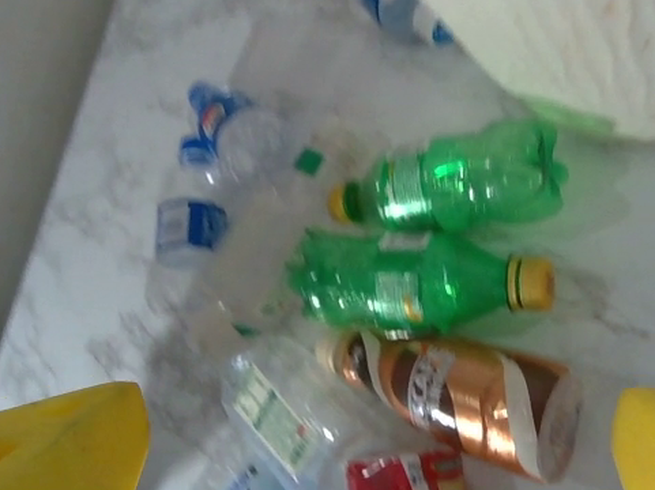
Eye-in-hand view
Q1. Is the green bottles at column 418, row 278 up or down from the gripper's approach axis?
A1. down

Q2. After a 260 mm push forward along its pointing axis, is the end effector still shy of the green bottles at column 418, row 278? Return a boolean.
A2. false

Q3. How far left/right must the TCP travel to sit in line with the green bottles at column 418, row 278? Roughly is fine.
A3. 21 mm right

